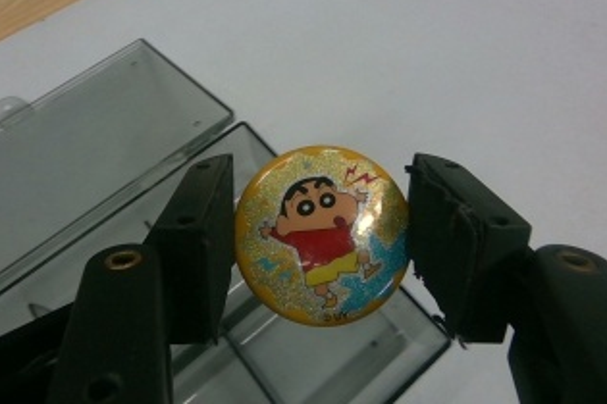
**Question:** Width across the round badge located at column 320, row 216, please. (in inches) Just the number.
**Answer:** 1.4

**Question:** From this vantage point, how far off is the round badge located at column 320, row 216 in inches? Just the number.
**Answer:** 3.6

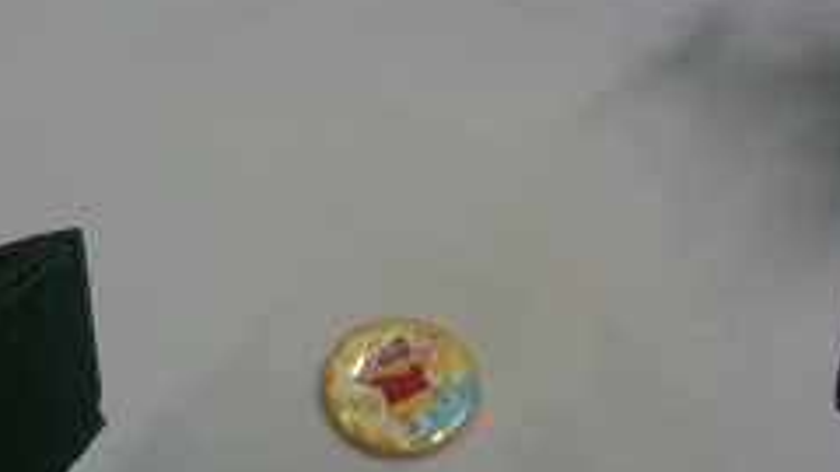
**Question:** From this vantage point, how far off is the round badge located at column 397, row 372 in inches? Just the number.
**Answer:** 8.6

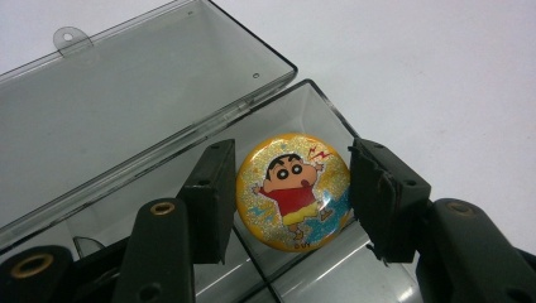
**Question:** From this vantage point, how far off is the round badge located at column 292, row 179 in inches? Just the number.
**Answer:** 3.5

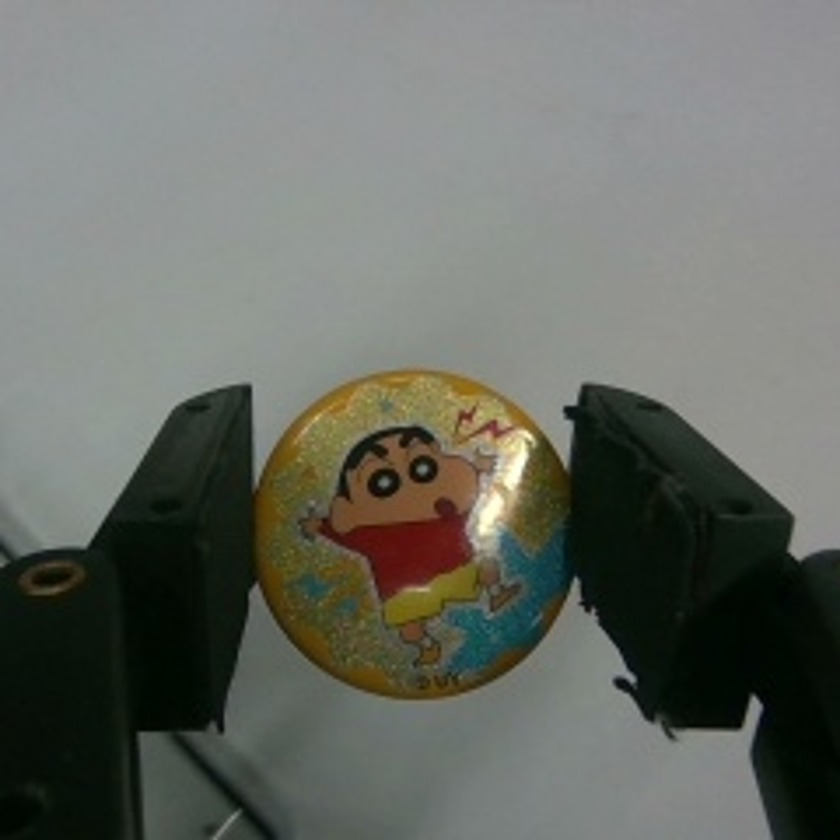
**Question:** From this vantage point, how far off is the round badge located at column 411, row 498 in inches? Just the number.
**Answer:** 3.6

